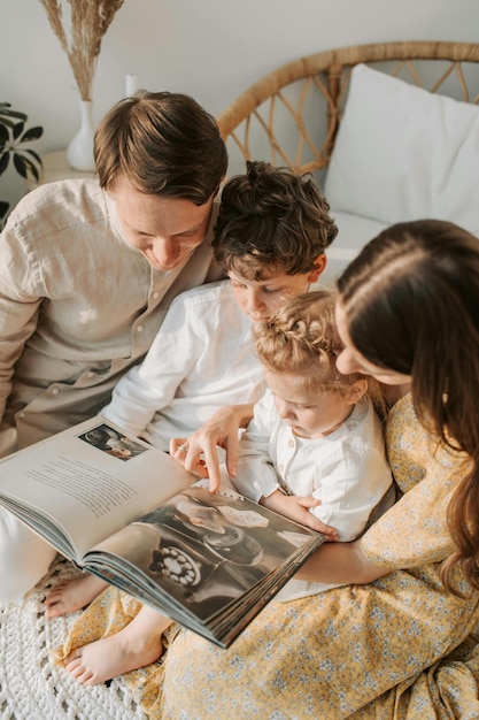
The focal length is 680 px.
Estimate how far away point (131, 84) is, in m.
1.74
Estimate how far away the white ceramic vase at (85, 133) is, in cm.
179.2
